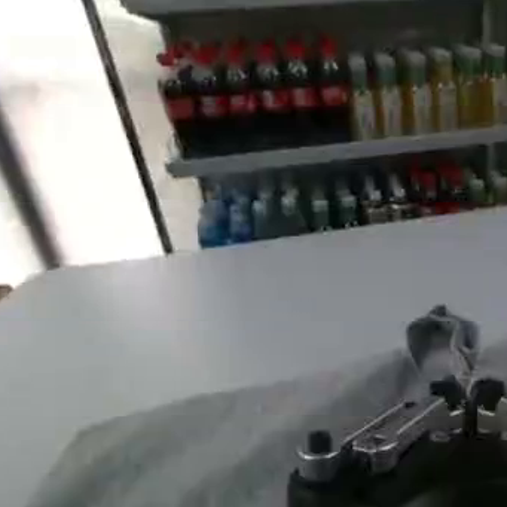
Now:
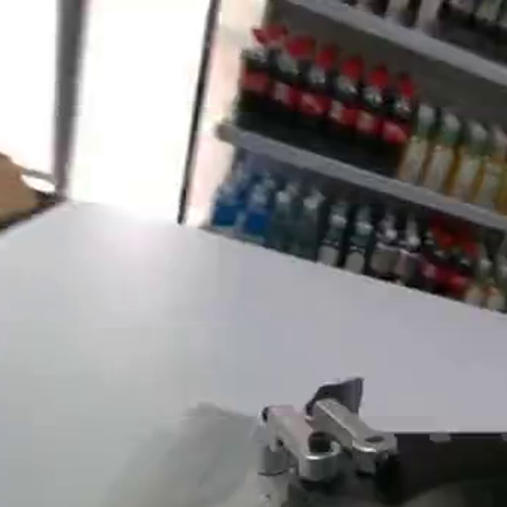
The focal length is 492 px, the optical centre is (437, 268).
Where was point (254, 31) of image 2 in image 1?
[160, 58]
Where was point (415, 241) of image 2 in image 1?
[402, 192]
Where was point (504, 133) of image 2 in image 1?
[441, 47]
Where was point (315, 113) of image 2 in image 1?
[250, 111]
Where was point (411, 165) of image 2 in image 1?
[364, 121]
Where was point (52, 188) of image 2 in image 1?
hidden
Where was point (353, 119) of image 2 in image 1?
[288, 100]
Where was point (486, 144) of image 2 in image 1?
[428, 67]
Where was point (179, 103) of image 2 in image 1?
[130, 166]
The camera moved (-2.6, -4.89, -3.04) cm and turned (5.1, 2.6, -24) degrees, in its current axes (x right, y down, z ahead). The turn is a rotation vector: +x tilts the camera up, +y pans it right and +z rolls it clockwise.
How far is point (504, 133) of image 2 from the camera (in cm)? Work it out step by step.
In image 1: (441, 47)
Lens distortion: small
Corrected for the turn = (441, 47) rotated by (-5.1, -2.6, 24) degrees = (497, 112)
Shift in y = 112 − 133 = -21 px
Pixels from centre = 112 − 268 = -156 px
Depth = (focal length × move down − pixels from centre × move ahead) ÷ shift = (492 × (-4.89) − (-156) × (-3.04)) ÷ (-21) = (-2405.88 − 474.24) ÷ (-21) = -2880.12 ÷ (-21) = 137.1 cm
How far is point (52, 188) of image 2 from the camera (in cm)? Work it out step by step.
In image 1: hidden, so can't triangulate
Depth ≈ 185.4 cm
